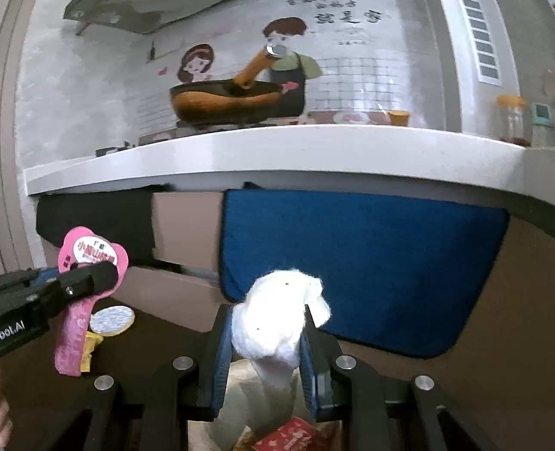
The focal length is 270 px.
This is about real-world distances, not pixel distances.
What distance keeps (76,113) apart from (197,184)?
98.2cm

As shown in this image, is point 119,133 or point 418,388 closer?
point 418,388

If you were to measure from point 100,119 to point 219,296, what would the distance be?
111.9 cm

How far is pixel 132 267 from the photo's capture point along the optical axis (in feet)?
1.65

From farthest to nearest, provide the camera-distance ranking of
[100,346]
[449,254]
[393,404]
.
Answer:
[100,346]
[449,254]
[393,404]

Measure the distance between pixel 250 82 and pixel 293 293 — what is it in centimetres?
49.0

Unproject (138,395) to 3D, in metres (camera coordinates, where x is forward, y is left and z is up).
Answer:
(0.062, 0.044, -0.053)

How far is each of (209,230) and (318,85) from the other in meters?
0.67

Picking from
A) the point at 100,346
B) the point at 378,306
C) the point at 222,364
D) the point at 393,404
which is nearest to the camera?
the point at 393,404

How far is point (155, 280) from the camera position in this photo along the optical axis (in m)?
0.48

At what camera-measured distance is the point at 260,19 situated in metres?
0.79

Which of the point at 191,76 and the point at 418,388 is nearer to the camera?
the point at 418,388

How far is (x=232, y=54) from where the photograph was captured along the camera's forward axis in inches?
34.22

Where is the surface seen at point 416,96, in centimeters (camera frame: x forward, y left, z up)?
(68.7, -44.4, 41.3)

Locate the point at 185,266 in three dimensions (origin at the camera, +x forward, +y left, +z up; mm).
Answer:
(464, 169, -75)

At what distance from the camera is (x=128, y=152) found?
391 millimetres

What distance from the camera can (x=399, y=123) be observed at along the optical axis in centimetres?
47.2

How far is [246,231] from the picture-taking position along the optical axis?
0.36 metres

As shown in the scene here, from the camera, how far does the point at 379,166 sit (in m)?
0.26

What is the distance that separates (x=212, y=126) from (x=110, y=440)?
25.60 inches

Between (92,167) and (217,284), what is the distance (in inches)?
14.11

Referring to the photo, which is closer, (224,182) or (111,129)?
(224,182)

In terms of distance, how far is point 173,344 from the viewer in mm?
424
